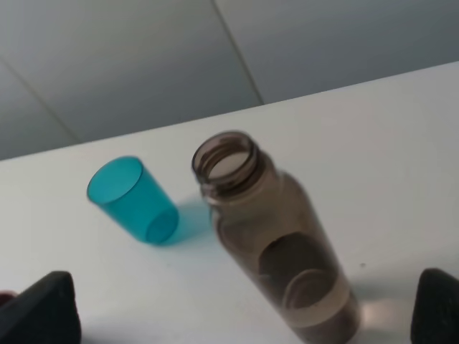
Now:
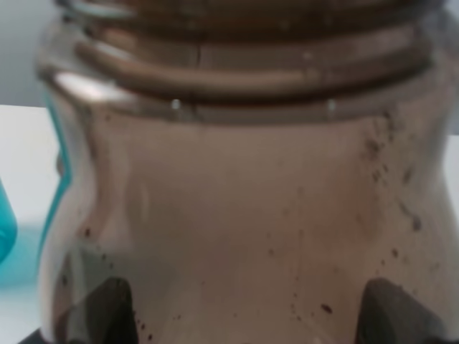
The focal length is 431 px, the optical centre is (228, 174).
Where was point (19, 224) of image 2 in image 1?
[176, 207]
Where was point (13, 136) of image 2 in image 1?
[149, 156]
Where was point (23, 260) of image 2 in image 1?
[186, 225]
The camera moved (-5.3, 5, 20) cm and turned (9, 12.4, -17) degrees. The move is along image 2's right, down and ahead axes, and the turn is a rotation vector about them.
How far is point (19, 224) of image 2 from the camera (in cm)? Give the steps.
Match in image 1: (176, 207)
Lens distortion: small
Corrected for the turn = (176, 207) rotated by (-9, -12.4, 17) degrees = (57, 247)
Parallax in x = 57 − 19 = 38 px
Pixels from centre = 57 − 228 = -171 px
Depth = (focal length × move right − pixels from centre × move ahead) / parallax = (431 × (-5.3) − (-171) × 20) / 38 = (-2284.3 − (-3420)) / 38 = 1135.7 / 38 = 29.9 cm
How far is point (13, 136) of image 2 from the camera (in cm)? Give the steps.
Match in image 1: (149, 156)
Lens distortion: small
Corrected for the turn = (149, 156) rotated by (-9, -12.4, 17) degrees = (47, 186)
Parallax in y = 186 − 136 = 50 px
Pixels from centre = 186 − 174 = 12 px
Depth = (focal length × move down − pixels from centre × move ahead) / parallax = (431 × 5 − 12 × 20) / 50 = (2155 − 240) / 50 = 1915 / 50 = 38.3 cm
